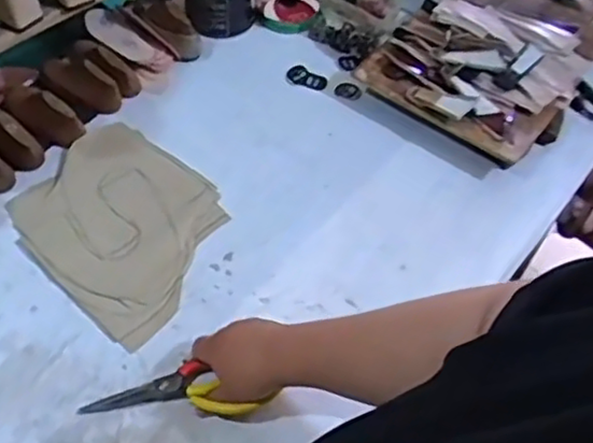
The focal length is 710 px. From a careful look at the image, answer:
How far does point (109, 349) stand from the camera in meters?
0.777

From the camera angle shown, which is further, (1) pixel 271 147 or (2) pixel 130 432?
(1) pixel 271 147

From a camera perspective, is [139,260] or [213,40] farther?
[213,40]

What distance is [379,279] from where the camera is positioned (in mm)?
871

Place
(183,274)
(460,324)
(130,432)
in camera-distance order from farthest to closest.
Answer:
1. (183,274)
2. (130,432)
3. (460,324)

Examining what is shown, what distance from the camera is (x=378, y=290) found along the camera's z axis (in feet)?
2.826

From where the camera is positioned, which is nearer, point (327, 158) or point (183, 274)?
point (183, 274)

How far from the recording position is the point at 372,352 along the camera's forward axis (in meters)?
0.620

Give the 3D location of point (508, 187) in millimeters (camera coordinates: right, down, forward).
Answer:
(287, -46, 959)

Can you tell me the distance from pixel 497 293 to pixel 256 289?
0.346m

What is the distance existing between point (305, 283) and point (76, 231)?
0.282 metres

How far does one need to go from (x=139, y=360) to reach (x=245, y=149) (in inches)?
13.08

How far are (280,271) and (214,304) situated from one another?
9.2 cm

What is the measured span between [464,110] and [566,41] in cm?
24.9

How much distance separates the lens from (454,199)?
3.124 feet

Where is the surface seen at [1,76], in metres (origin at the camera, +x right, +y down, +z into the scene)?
(-0.502, -0.246, 1.202)

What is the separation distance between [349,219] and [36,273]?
38.7cm

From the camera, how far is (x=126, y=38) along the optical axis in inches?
40.70

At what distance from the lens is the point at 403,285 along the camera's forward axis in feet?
2.842

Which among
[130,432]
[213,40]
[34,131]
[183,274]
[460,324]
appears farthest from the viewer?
[213,40]

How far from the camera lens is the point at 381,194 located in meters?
0.949

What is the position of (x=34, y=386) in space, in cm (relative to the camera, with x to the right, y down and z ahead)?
(-27.5, 17.4, 75.1)

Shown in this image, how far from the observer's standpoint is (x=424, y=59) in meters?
1.013
